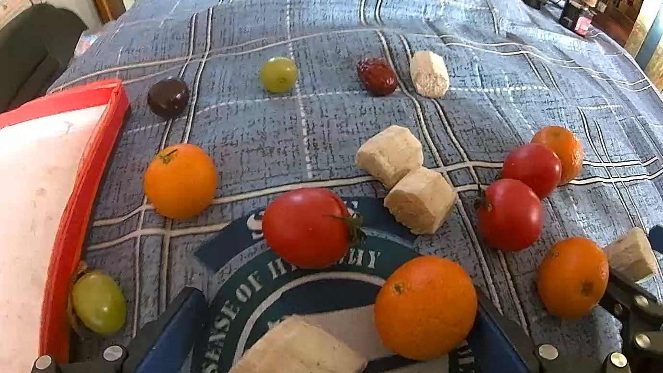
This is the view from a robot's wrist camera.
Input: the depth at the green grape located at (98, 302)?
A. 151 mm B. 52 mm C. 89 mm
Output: C
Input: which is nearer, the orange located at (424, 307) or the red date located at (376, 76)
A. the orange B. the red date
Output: A
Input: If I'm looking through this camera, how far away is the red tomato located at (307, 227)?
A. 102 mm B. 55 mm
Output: A
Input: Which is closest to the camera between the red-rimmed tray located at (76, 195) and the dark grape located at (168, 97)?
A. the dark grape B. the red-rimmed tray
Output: B
